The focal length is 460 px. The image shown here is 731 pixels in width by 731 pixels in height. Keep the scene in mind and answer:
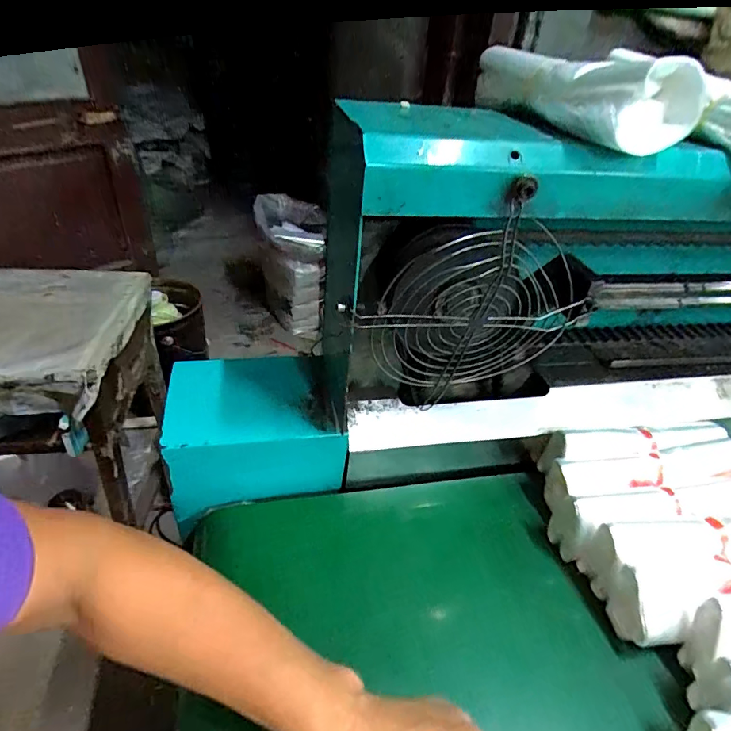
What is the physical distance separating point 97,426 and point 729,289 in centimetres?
93.7

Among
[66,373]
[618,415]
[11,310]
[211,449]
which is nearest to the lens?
[211,449]

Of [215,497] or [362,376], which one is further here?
[362,376]

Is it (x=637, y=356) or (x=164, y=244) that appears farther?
(x=164, y=244)

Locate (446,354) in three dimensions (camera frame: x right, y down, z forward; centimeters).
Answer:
(7.0, -0.9, 40.0)

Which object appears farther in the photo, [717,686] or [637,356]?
[637,356]

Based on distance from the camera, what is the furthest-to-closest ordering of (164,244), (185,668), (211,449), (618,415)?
(164,244), (618,415), (211,449), (185,668)

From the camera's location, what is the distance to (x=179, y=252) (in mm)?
2160

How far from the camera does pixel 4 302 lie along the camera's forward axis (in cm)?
93.7

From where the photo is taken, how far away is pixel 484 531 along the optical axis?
0.461 meters

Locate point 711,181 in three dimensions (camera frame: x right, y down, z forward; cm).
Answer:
(24.9, -13.2, 33.3)

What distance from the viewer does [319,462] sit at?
1.497 ft

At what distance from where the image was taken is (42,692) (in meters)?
0.826

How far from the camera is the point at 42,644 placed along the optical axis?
83.4 centimetres

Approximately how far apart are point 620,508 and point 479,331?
20.9 cm

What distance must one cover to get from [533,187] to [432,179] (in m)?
0.065

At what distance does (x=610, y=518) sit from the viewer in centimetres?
40.9

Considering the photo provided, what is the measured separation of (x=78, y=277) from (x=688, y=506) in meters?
1.136

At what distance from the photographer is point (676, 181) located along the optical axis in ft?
1.084

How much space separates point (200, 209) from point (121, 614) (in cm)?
214.3

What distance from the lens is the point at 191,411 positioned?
0.434 m

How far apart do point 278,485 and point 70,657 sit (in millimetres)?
725

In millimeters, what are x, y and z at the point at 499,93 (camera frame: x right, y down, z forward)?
(110, -225, 382)
